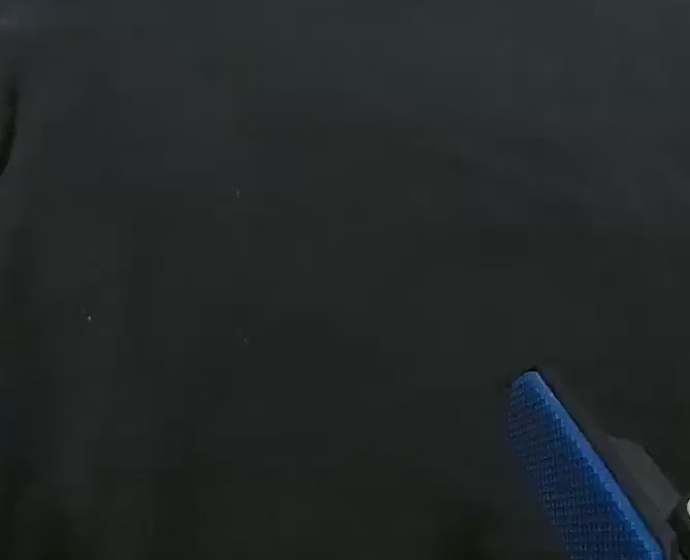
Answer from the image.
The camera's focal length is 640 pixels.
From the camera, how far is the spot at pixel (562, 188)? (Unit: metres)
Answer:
0.233 m
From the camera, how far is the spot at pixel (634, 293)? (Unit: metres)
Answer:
0.213 m
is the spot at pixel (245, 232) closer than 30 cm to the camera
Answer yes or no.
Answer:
yes
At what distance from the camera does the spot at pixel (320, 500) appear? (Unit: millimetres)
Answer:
162 mm
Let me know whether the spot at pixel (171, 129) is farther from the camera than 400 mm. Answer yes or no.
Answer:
no
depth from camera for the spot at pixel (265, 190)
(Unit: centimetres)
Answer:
20.7 cm
